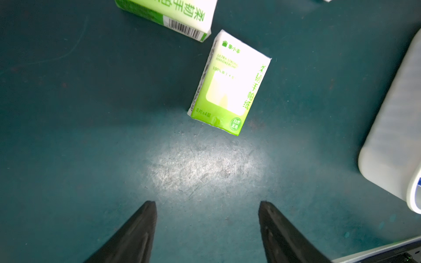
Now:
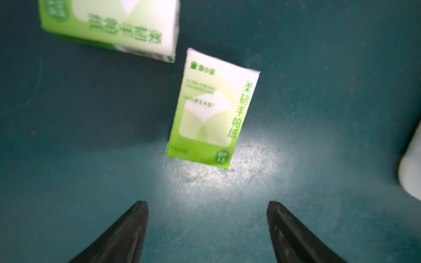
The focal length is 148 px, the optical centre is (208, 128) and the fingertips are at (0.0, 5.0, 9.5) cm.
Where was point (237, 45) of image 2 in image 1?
[252, 37]
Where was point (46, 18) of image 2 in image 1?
out of view
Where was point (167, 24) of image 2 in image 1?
[211, 7]
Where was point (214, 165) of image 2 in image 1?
[228, 131]
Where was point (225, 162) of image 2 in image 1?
[237, 129]
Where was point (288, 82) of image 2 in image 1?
[287, 74]
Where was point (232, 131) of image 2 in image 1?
[246, 102]
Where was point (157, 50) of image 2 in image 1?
[198, 26]
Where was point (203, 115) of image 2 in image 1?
[226, 85]
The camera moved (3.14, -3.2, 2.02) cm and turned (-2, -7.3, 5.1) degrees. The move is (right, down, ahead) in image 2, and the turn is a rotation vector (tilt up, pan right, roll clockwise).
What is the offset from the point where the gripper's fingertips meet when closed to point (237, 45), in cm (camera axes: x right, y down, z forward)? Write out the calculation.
Same point in image 1: (252, 37)
Lens distortion: small
With the camera's turn undone = (252, 37) rotated by (2, 7.3, -5.1) degrees = (265, 21)
Disparity in x = 265 − 237 = 28 px
Pixels from centre = 265 − 208 = 57 px
Depth = (focal length × move right − pixels from centre × move ahead) ÷ disparity = (148 × 3.14 − 57 × 2.02) ÷ 28 = (464.72 − 115.14) ÷ 28 = 349.58 ÷ 28 = 12.5 cm
Right of the camera ≈ 2.5 cm
Down from the camera ≈ -6.6 cm
Offset = (right, down, depth) − fingertips = (2.5, -6.6, 12.5) − (0.0, 5.0, 9.5) = (2.5, -11.6, 3.0) cm
Is that point where the fingertips would close? no
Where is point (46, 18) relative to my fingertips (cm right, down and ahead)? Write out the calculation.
Same point in image 1: out of view, so can't triangulate
Depth ≈ 7.9 cm
Right of the camera ≈ -8.8 cm
Down from the camera ≈ -5.6 cm
Offset = (right, down, depth) − fingertips = (-8.8, -5.6, 7.9) − (0.0, 5.0, 9.5) = (-8.8, -10.6, -1.6) cm
Is that point where the fingertips would close? no
